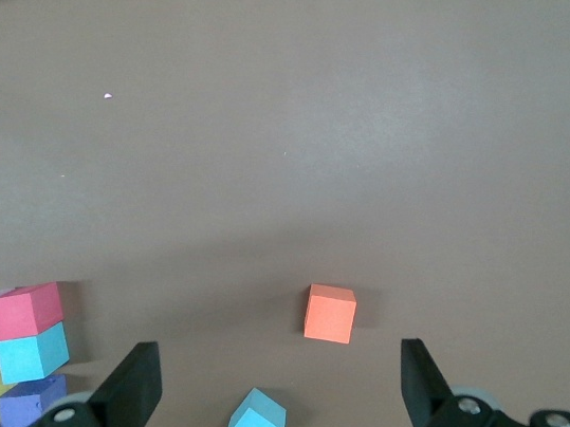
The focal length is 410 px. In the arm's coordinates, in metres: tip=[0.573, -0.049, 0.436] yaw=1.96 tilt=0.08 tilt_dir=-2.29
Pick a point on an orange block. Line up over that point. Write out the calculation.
Orange block: pixel (329, 321)
Going straight down, the gripper lands at: (310, 224)
Gap right in the picture ≈ 0.026 m
Gap up in the picture ≈ -0.127 m
Picture right, in the arm's axes = (cos(yaw), sin(yaw)) = (cos(1.96), sin(1.96)) = (-0.379, 0.925)
Picture up, in the arm's axes = (-sin(yaw), cos(yaw)) = (-0.925, -0.379)
Move = gap right × picture right + gap up × picture up = 0.026 × (-0.379, 0.925) + (-0.127) × (-0.925, -0.379) = (0.108, 0.072) m
Goal = tip + move = (0.573, -0.049) + (0.108, 0.072) = (0.681, 0.023) m
Distance to move = √(0.108² + 0.072²) = 0.130 m
Lined up before moving (within 0.02 m)? 0.130 ≥ 0.02, so no
